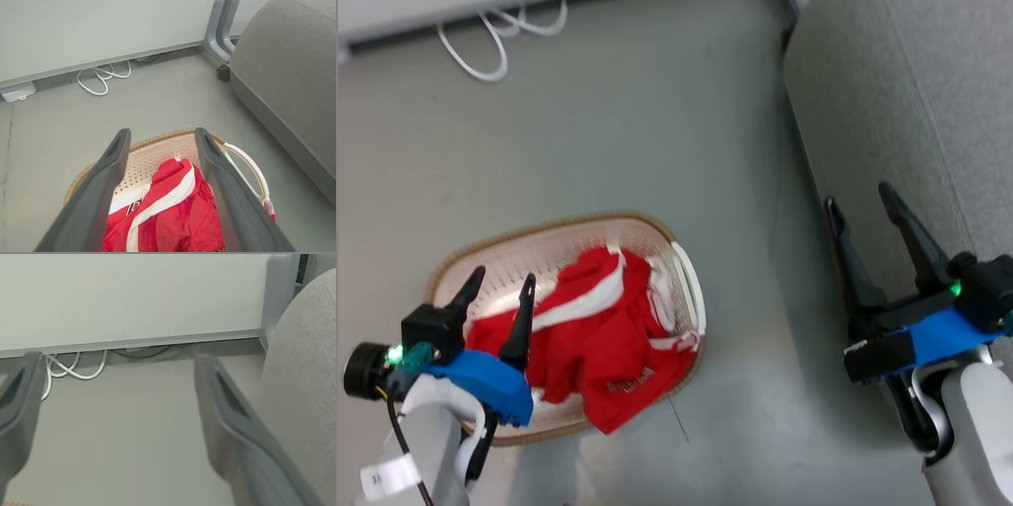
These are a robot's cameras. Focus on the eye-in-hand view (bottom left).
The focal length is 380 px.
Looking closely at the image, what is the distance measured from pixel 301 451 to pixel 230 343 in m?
0.536

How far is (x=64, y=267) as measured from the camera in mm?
624

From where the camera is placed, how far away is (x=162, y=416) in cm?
69.9

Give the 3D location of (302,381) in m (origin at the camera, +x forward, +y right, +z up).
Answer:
(0.348, 0.117, -0.001)

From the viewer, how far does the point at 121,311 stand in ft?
2.279

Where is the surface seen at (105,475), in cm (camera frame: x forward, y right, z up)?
(61.1, -10.2, -15.4)

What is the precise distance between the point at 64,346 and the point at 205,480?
0.375 m

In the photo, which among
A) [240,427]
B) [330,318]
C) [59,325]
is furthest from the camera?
[59,325]

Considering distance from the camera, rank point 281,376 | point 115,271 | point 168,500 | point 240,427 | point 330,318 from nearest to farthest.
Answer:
point 240,427, point 330,318, point 281,376, point 168,500, point 115,271

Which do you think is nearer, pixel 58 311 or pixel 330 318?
pixel 330 318

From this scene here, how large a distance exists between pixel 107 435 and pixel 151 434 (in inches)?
3.07

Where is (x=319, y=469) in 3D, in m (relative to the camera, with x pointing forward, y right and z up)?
(0.299, 0.112, -0.066)

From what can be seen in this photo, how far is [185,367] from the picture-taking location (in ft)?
2.607

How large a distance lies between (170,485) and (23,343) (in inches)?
15.74

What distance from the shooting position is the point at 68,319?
699 millimetres

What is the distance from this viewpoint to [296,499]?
0.069 meters

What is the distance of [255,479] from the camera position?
0.073 m

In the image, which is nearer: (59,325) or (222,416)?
(222,416)

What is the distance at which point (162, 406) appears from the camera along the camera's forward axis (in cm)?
71.6

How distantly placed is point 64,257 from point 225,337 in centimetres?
34.9

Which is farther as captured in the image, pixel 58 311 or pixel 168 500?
pixel 58 311

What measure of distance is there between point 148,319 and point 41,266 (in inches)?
8.75

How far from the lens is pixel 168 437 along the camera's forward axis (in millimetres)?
665
